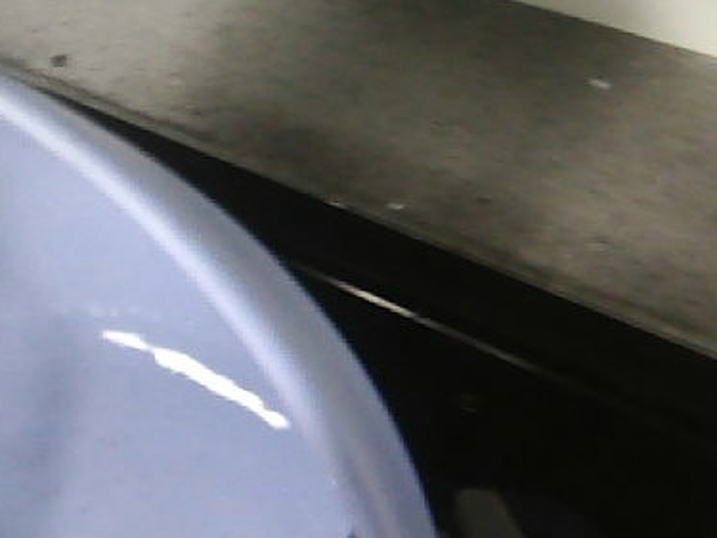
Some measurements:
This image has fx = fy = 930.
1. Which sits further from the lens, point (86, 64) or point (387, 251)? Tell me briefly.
In this photo, of point (387, 251) and point (86, 64), the more distant one is point (86, 64).
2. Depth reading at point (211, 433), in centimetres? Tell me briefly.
Relative to the camera, point (211, 433) sits at a depth of 15.0 cm.
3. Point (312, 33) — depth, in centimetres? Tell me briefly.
The camera sees point (312, 33) at a depth of 40.8 cm.
